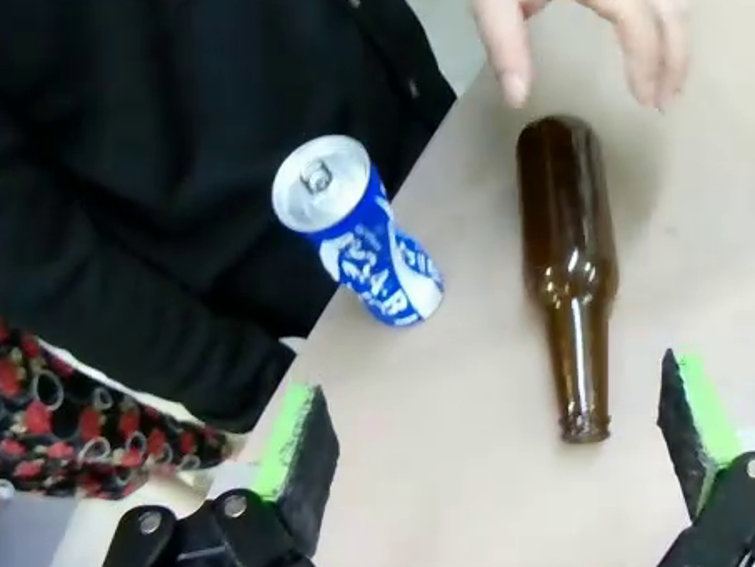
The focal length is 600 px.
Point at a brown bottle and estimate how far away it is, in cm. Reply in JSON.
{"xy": [567, 224], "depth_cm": 32.2}
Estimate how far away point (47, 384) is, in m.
0.725
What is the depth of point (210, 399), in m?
0.391
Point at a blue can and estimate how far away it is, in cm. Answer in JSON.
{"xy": [329, 194], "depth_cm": 27.4}
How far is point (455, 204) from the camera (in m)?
0.408
